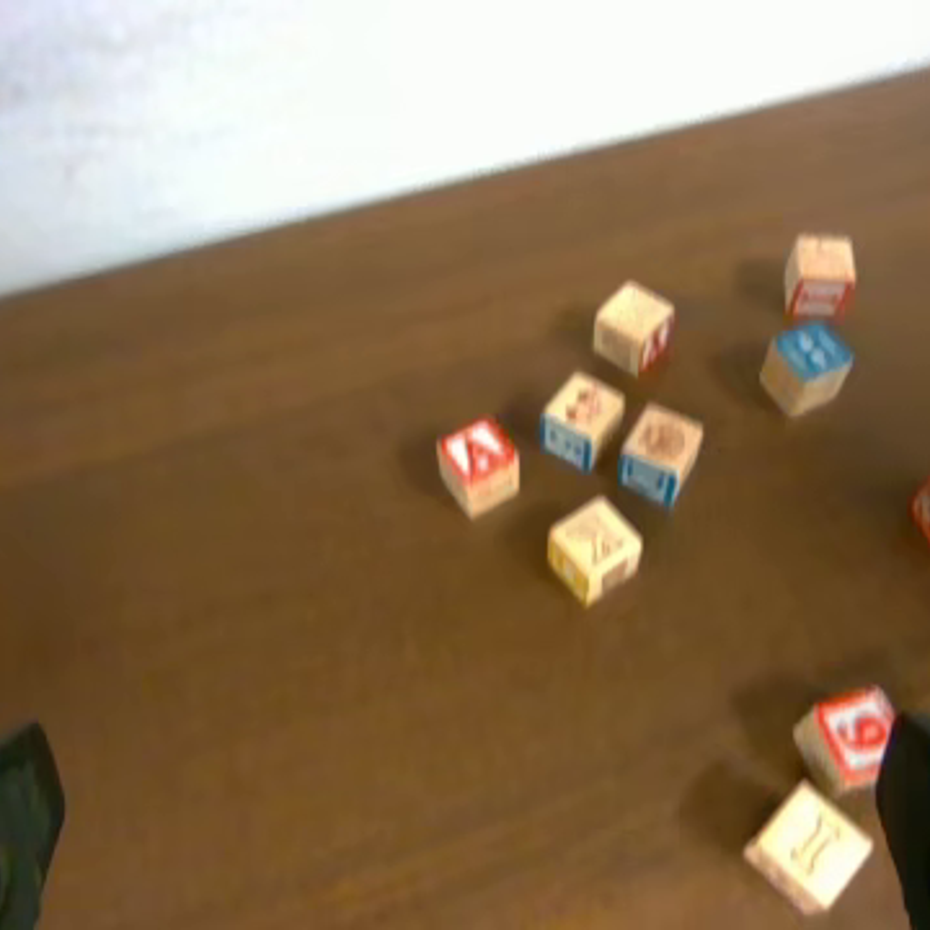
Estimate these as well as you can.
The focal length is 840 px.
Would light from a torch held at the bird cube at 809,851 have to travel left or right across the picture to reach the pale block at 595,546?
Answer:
left
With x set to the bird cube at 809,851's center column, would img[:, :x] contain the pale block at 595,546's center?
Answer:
yes
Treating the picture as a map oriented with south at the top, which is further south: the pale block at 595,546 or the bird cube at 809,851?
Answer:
the pale block
